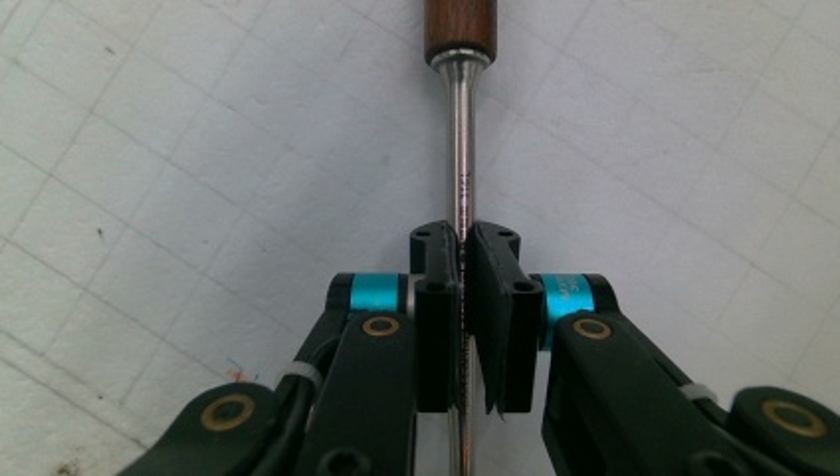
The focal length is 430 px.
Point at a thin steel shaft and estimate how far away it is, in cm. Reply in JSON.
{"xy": [458, 64], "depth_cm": 8.8}
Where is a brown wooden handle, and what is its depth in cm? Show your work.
Position in the image: (464, 26)
Opposite edges: (426, 31), (496, 31)
Size in pixels = 496 - 426 = 70 px
Physical size ≈ 1.4 cm
Depth = focal length × physical size / size in pixels = 430 × 1.4 / 70 = 8.6 cm
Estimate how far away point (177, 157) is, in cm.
11.2
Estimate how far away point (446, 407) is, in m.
0.08
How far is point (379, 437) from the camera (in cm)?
4.9
